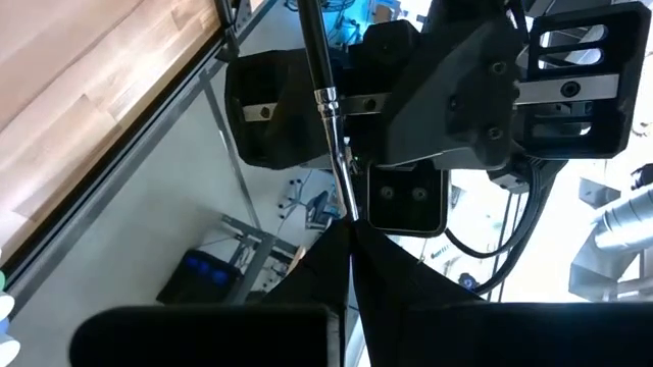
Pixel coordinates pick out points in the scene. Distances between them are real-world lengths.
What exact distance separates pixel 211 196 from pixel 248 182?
64.6 cm

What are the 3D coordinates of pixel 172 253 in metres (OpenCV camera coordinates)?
(-1.165, 0.551, 2.501)

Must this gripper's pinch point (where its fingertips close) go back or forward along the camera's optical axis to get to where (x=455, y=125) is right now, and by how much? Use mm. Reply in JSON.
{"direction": "forward", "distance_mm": 23}

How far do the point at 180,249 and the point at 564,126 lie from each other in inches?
109.96

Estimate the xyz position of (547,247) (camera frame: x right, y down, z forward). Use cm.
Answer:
(191.3, 57.4, 282.8)

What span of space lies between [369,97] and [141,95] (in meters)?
0.490

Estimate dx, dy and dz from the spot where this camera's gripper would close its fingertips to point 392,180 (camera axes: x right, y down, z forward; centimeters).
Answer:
(2.8, -1.9, 8.2)

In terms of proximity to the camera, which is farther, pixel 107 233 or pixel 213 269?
pixel 213 269

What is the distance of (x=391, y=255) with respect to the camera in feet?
0.258

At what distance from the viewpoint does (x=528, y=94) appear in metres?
0.137

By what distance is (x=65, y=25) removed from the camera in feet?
1.238

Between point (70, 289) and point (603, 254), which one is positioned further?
point (603, 254)

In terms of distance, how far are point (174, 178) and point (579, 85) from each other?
2.317 meters

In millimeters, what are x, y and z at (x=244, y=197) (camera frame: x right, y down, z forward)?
(-841, 168, 3401)

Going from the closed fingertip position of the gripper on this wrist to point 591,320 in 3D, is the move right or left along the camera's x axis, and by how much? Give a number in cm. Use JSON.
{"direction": "right", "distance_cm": 1.7}

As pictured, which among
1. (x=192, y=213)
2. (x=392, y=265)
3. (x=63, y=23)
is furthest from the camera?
(x=192, y=213)

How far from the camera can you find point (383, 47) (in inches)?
6.39

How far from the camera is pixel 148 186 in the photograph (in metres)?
1.956

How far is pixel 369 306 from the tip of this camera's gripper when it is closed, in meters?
0.029

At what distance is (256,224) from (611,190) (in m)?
3.546

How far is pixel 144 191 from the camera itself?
1932 millimetres

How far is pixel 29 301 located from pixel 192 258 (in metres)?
1.199

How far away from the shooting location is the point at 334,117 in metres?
0.103

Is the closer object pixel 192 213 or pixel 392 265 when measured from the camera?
pixel 392 265

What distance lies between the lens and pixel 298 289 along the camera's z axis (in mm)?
63

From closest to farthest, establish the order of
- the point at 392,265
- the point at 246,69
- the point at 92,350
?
the point at 92,350 → the point at 392,265 → the point at 246,69

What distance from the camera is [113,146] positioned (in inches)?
20.05
